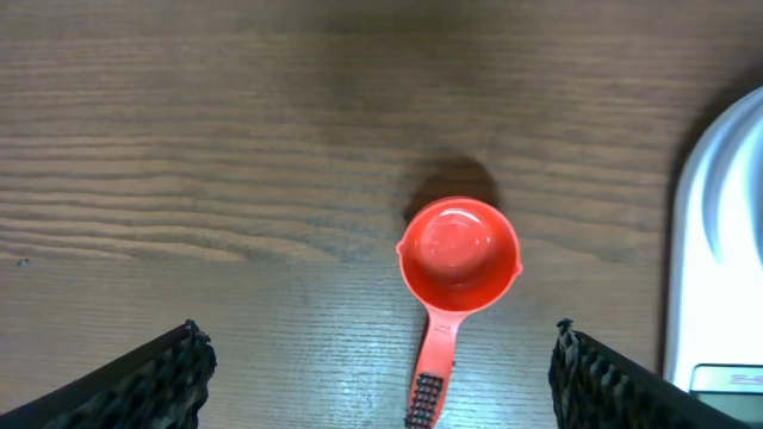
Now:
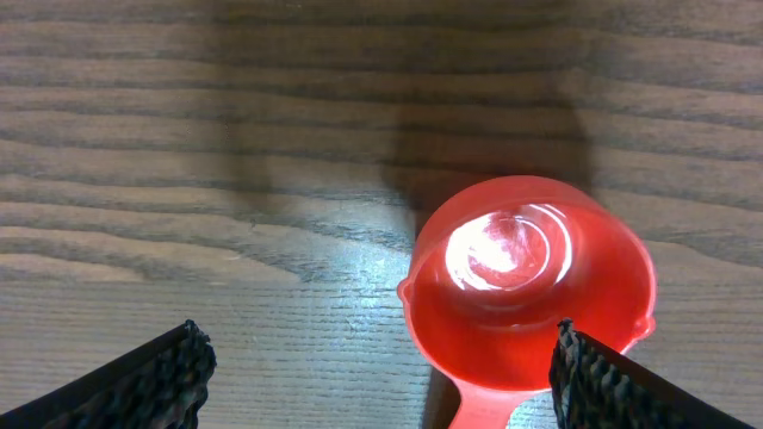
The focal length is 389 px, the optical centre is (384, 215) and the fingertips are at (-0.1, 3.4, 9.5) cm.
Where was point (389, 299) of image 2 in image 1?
[391, 273]
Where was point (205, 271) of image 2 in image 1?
[284, 254]
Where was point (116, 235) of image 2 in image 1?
[234, 232]
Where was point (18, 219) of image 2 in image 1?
[182, 222]
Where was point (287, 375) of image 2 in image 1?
[326, 326]
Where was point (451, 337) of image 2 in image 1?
[424, 286]
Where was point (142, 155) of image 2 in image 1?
[261, 187]
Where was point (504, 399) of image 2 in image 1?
[453, 318]
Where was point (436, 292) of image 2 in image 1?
[416, 257]
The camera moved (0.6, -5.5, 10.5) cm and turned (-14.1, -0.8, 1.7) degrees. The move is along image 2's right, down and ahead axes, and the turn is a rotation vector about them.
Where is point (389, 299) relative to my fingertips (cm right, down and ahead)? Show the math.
Match in image 1: (391, 273)
Lens distortion: small
Corrected for the turn = (391, 273) rotated by (14.1, 0.8, -1.7) degrees = (397, 176)
Disparity in y = 176 - 299 = -123 px
Pixels from centre = 176 - 215 = -39 px
Depth = (focal length * move down - pixels from centre * move ahead) / disparity = (389 * (-5.5) - (-39) * 10.5) / (-123) = (-2139.5 - (-409.5)) / (-123) = -1730 / (-123) = 14.1 cm
Right of the camera = (x - centre x) * depth / focal length = (389 - 384) * 14.1 / 389 = 0.2 cm
Down from the camera = (y - centre y) * depth / focal length = (299 - 215) * 14.1 / 389 = 3.0 cm
Offset = (right, down, depth) - fingertips = (0.2, 3.0, 14.1) - (-0.1, 3.4, 9.5) = (0.3, -0.4, 4.6) cm
Would the fingertips close on that exact spot? no
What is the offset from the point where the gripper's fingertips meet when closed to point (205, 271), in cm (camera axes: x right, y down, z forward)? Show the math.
Match in image 1: (284, 254)
Lens distortion: small
Corrected for the turn = (284, 254) rotated by (14.1, 0.8, -1.7) degrees = (289, 161)
Disparity in y = 161 - 271 = -110 px
Pixels from centre = 161 - 215 = -54 px
Depth = (focal length * move down - pixels from centre * move ahead) / disparity = (389 * (-5.5) - (-54) * 10.5) / (-110) = (-2139.5 - (-567)) / (-110) = -1572.5 / (-110) = 14.3 cm
Right of the camera = (x - centre x) * depth / focal length = (205 - 384) * 14.3 / 389 = -6.6 cm
Down from the camera = (y - centre y) * depth / focal length = (271 - 215) * 14.3 / 389 = 2.1 cm
Offset = (right, down, depth) - fingertips = (-6.6, 2.1, 14.3) - (-0.1, 3.4, 9.5) = (-6.5, -1.3, 4.8) cm
Would the fingertips close on that exact spot? no
